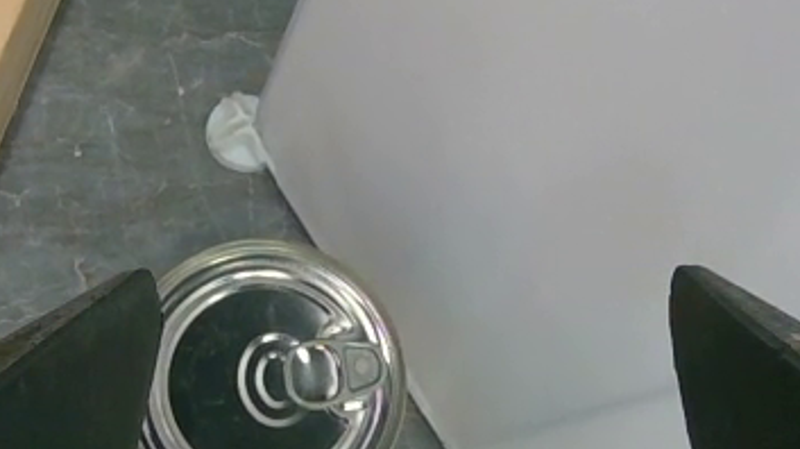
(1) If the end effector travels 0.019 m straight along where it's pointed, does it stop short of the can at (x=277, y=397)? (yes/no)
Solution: Yes
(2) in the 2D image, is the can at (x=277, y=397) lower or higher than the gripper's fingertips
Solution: Lower
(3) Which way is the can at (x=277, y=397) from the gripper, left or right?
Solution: Left
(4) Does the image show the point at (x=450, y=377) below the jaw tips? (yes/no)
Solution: Yes
